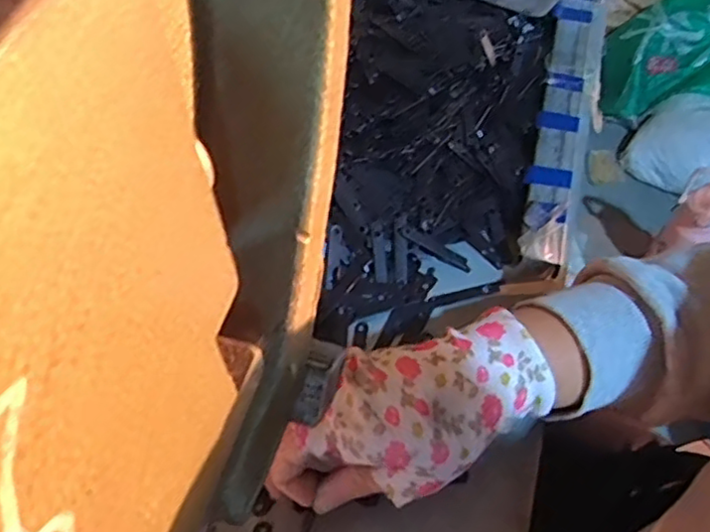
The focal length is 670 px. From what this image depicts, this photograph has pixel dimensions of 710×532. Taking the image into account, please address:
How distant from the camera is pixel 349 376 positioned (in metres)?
0.33

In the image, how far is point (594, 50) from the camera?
562 millimetres

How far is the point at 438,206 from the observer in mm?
471

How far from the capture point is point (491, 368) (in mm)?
331

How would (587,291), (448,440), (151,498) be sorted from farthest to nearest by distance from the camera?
(587,291) > (448,440) > (151,498)

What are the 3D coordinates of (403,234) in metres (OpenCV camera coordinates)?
(0.034, -0.021, 0.457)

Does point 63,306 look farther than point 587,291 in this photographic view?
No

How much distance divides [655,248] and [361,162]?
3.480ft

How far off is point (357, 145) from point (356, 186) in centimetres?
3.2

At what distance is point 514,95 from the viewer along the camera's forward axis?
0.52 meters

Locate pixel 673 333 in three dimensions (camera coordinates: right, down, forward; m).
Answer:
(0.164, 0.035, 0.339)

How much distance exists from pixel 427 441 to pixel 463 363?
0.141 ft

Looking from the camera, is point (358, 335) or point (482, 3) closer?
point (358, 335)

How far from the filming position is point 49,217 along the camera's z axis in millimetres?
71

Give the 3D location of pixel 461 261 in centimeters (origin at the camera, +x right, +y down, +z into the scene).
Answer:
(7.3, -0.3, 45.8)

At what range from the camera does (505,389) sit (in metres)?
0.33

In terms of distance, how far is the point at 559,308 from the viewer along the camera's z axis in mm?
351

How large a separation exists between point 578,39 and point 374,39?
0.582 feet

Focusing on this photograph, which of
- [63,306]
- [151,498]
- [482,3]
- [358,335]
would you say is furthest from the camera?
[482,3]

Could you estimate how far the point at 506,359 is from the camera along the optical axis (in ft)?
1.09

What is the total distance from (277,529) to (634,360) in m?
0.21

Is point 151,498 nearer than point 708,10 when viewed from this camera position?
Yes

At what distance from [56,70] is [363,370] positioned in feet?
0.92
